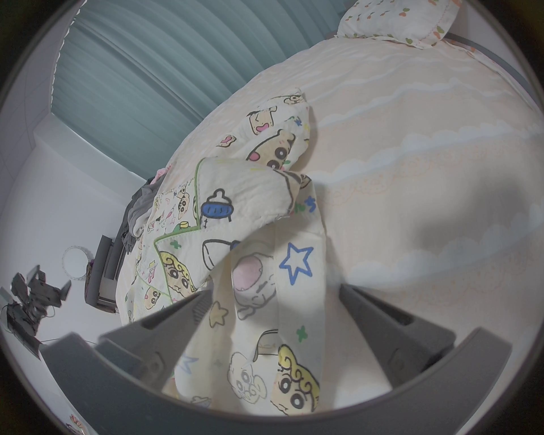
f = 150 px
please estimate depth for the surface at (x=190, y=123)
Estimated at 126.0 centimetres.
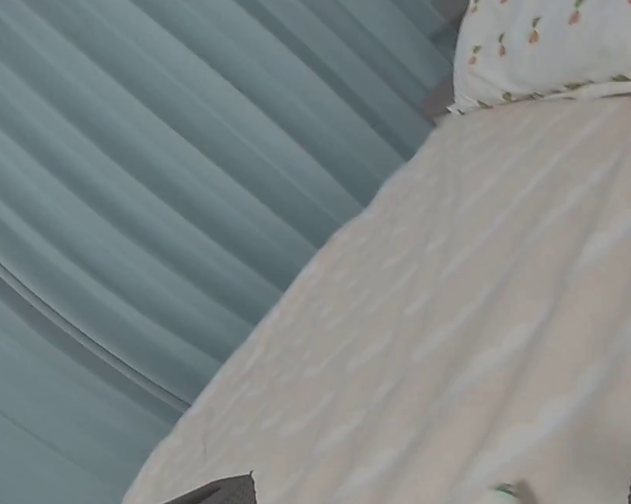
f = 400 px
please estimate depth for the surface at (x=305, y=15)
Estimated at 117.0 centimetres.
